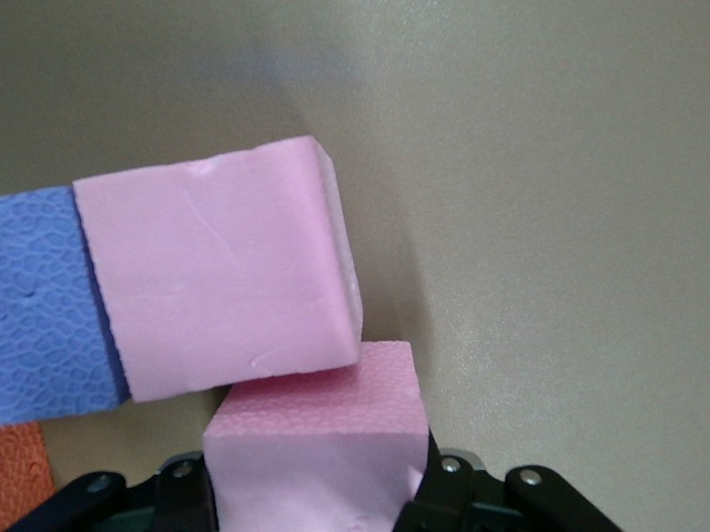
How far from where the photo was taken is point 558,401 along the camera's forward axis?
0.175 m

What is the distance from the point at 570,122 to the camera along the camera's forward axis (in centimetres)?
16.1

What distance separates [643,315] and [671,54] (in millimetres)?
99

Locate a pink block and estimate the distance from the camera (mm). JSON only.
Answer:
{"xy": [316, 461], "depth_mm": 111}

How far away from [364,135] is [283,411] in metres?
0.103

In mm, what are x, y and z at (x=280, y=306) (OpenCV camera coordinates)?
(-19, 10, 107)

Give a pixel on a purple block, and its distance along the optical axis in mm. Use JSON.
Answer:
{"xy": [46, 305], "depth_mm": 108}

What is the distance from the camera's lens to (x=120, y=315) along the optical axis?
10.8cm

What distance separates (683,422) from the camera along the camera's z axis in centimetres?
17.5

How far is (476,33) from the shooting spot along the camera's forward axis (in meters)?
0.157

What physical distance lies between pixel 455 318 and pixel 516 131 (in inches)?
2.97

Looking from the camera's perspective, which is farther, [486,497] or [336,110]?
[336,110]

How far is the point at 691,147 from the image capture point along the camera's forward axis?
0.531ft

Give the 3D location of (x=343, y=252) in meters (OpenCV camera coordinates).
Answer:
(-0.004, -0.005, 0.124)

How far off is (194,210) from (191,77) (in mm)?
83

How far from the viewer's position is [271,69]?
0.523 feet

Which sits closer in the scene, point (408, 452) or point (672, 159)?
point (408, 452)

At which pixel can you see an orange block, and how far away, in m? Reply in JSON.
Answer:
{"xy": [22, 471], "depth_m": 0.163}

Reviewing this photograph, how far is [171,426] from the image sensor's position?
0.177 meters
